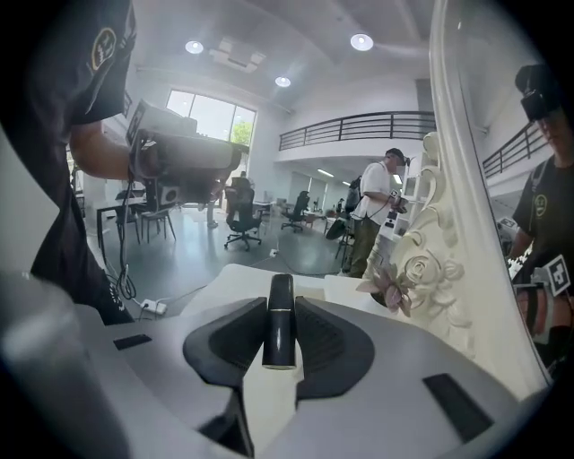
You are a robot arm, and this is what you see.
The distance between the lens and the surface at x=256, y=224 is 91.2 in.
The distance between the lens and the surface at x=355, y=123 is 111.2 in.
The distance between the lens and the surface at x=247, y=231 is 106.7 in.
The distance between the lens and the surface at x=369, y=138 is 105.1 in.
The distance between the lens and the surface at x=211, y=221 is 122.3 in.
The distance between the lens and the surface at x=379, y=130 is 96.6 in.
